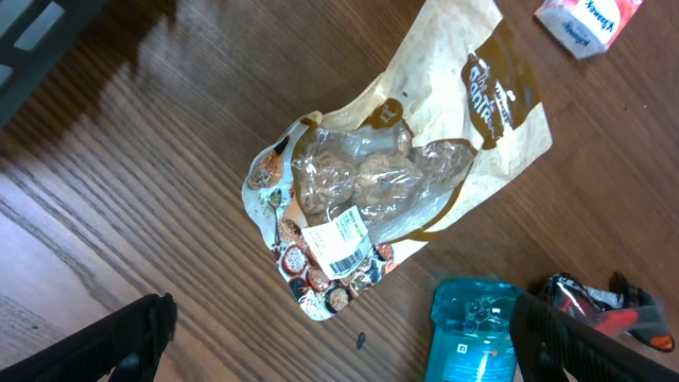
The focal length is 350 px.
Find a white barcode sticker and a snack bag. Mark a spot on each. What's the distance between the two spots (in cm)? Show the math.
White barcode sticker: pixel (337, 240), depth: about 21.9 cm
Snack bag: pixel (378, 169), depth: about 21.2 cm
Difference across the image: about 5.1 cm
Depth difference = 21.9 - 21.2 = 0.7 cm
Straight-line distance = sqrt(difference across the image^2 + depth difference^2) = sqrt(5.1^2 + 0.7^2) = 5.1 cm
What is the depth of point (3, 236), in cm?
20.6
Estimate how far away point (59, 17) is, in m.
0.159
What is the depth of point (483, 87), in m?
0.224
